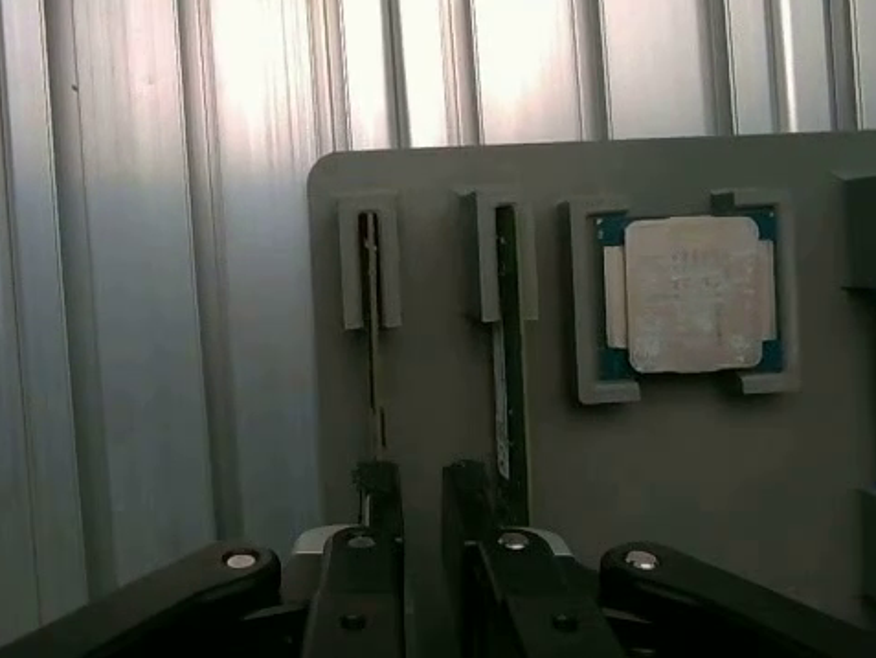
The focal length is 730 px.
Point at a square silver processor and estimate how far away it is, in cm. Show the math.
Location: (689, 282)
Opposite edges: (606, 294), (774, 294)
Apparent size = 774 − 606 = 168 px
Actual size ≈ 4.8 cm
Distance from the camera = focal length × actual size ÷ apparent size = 730 × 4.8 ÷ 168 = 20.9 cm
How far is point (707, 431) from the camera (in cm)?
21.4
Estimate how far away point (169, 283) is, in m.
0.217
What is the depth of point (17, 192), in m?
0.216
